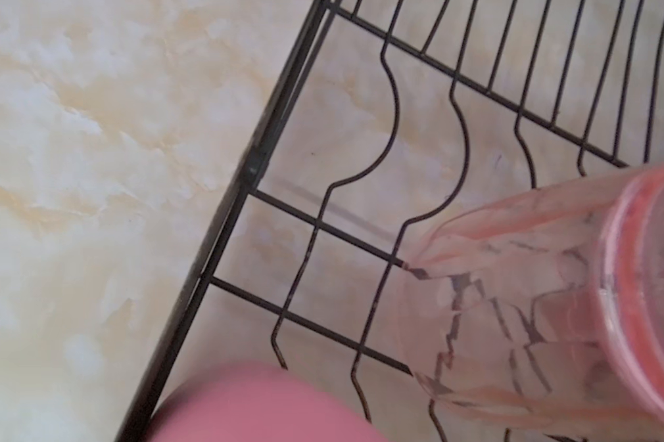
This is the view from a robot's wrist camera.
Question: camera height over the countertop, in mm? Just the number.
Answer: 193

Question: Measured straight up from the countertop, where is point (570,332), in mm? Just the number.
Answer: 99

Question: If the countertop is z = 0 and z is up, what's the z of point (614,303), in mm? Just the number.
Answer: 110

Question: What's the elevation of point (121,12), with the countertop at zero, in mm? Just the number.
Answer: 0

